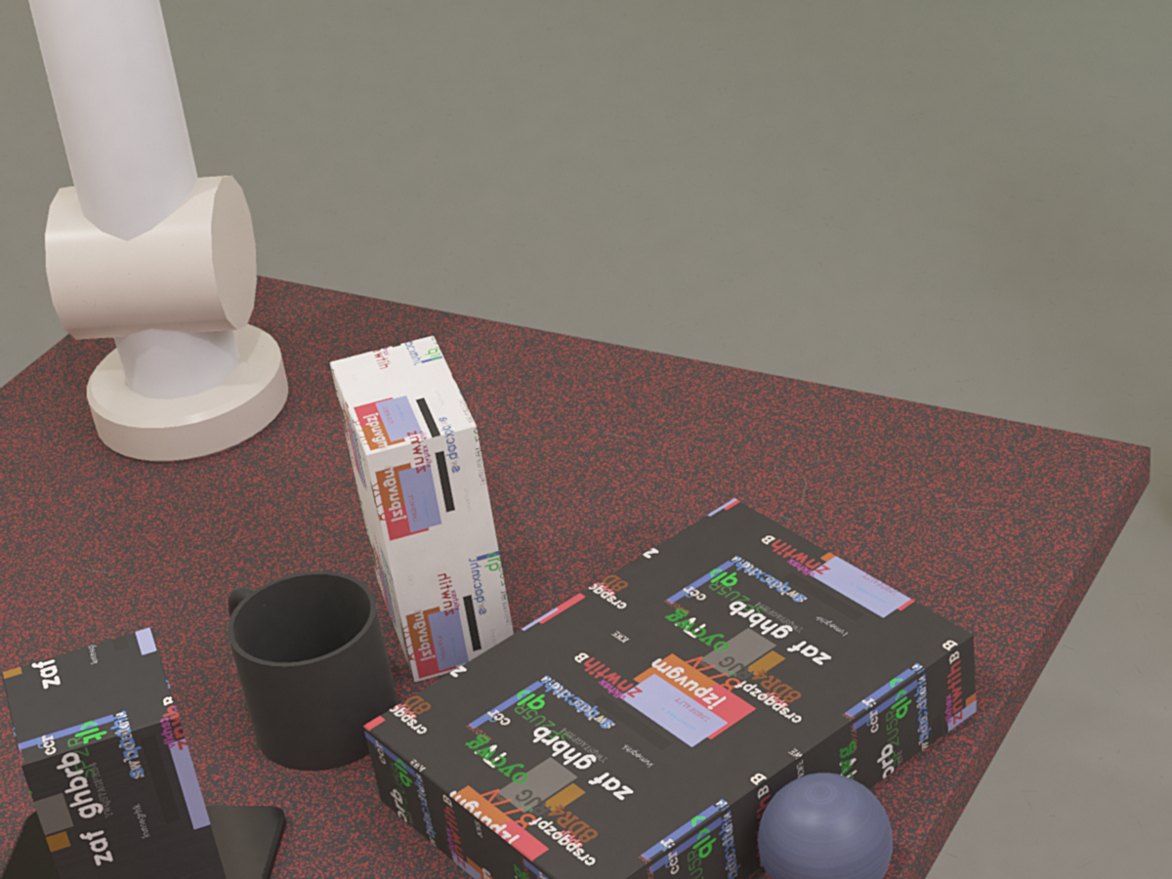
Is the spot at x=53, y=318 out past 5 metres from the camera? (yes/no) No.
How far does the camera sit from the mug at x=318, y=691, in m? 1.25 metres.
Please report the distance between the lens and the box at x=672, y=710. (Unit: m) 1.20 metres.
